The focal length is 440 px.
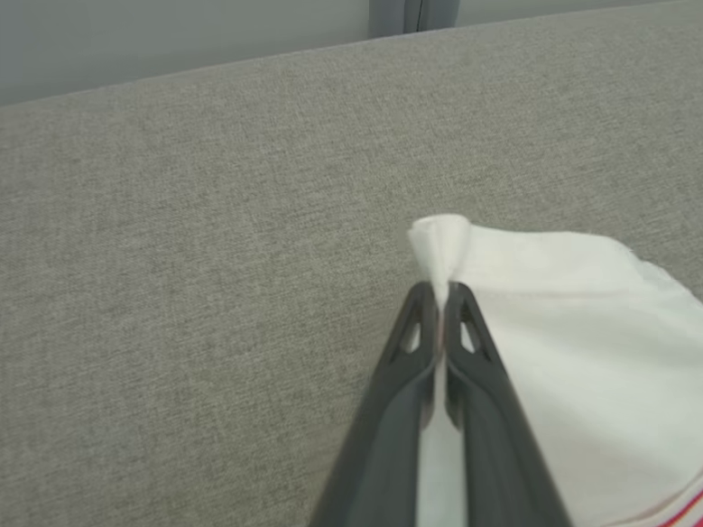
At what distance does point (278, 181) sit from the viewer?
0.185m

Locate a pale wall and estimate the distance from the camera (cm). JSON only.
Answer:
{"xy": [120, 26], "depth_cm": 46.9}

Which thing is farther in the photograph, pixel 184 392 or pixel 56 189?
pixel 56 189

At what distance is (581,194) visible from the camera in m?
0.179

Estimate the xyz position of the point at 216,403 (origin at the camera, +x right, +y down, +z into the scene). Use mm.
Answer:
(-43, 45, 150)

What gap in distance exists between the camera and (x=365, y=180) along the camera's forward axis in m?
0.184

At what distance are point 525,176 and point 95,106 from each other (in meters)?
0.190

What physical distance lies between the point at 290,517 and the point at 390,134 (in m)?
0.151

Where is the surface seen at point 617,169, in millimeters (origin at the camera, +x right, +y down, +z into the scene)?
(120, -43, 184)

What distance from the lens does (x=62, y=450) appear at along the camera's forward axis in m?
0.147

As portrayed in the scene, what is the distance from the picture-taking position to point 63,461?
0.146m

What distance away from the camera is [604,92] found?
20.6cm

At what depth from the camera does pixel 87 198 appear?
0.185 m

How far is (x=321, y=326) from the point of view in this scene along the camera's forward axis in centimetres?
15.9

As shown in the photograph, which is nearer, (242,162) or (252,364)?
(252,364)

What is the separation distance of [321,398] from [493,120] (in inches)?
5.63

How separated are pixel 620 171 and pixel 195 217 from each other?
18.1 cm

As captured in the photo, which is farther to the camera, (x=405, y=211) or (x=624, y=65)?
(x=624, y=65)
